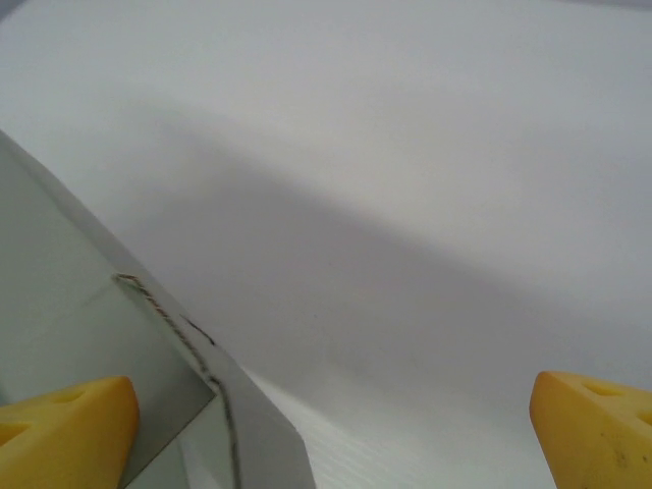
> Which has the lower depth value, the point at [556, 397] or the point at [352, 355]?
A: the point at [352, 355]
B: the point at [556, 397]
B
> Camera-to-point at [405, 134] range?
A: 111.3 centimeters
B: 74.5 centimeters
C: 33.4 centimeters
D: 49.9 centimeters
C
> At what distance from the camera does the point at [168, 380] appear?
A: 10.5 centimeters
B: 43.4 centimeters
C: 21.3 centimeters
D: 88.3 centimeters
A
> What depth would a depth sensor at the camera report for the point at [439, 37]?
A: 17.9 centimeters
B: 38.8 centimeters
B
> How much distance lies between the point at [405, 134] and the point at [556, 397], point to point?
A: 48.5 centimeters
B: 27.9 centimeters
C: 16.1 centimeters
B
